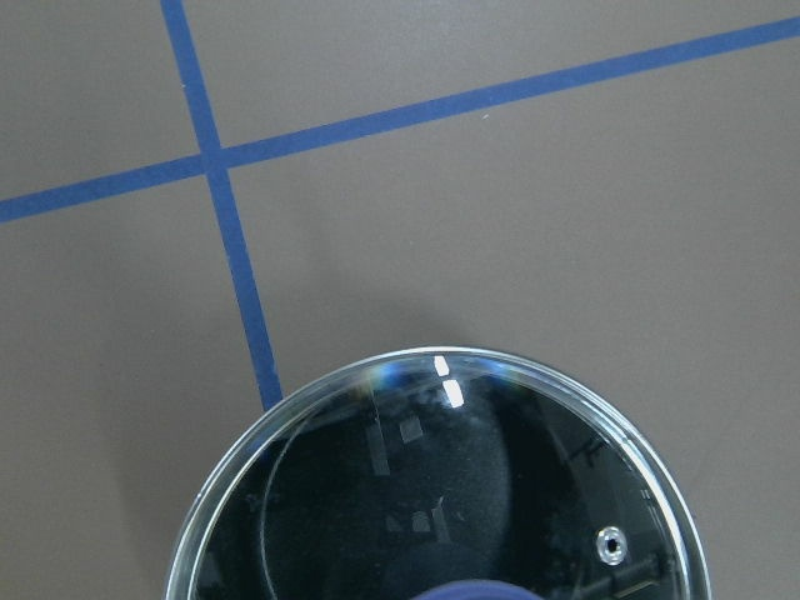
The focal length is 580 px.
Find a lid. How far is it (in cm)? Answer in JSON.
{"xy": [429, 474], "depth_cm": 23.4}
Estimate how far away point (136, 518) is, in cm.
26.3
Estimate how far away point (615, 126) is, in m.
0.287
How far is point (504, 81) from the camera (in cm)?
28.5
